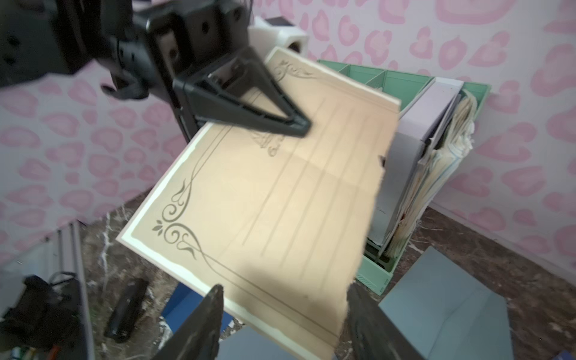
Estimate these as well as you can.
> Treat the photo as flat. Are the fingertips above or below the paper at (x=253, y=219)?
below
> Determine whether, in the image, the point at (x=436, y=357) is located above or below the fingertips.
below
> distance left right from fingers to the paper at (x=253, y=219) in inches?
left by 0.8
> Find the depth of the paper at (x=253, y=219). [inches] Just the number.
4.8
